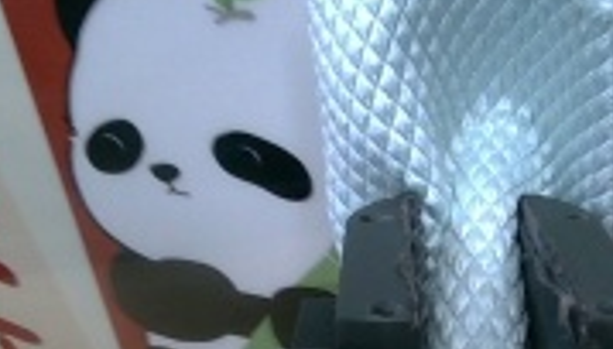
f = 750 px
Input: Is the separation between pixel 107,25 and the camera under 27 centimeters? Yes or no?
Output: Yes
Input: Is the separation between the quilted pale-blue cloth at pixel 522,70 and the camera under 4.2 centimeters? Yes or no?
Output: No
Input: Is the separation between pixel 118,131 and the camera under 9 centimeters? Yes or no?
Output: No
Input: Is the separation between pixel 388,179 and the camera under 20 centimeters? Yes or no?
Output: Yes
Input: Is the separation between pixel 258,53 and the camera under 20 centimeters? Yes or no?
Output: Yes
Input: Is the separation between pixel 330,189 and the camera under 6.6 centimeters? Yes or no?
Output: No
